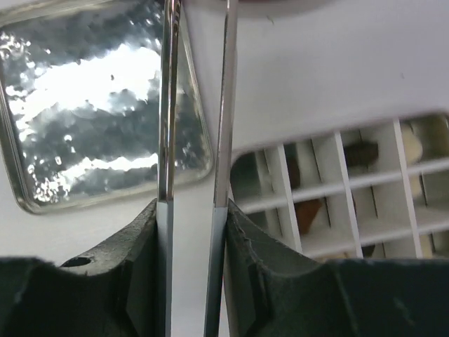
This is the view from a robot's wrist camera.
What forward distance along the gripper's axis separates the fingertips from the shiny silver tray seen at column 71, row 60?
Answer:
Around 17.1 cm forward.
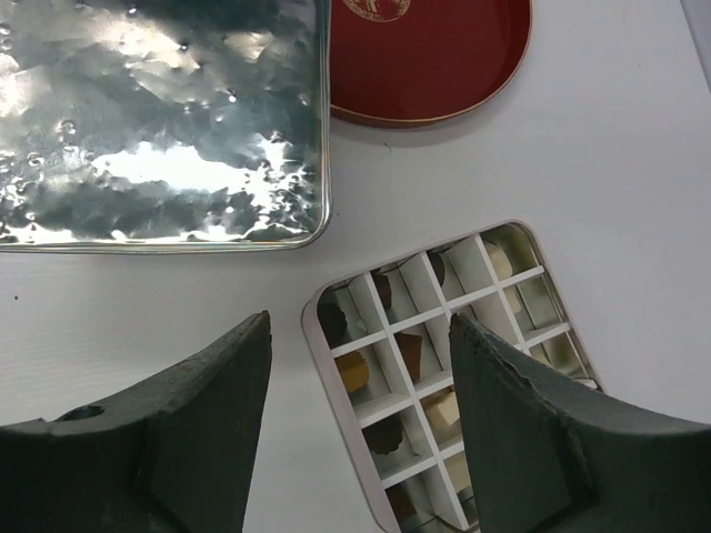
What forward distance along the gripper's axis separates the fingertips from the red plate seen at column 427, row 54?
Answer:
Around 35.3 cm forward.
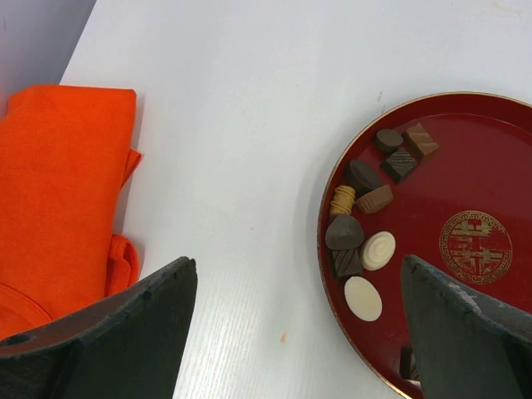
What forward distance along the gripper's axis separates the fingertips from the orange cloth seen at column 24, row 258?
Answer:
Around 9.9 cm forward.
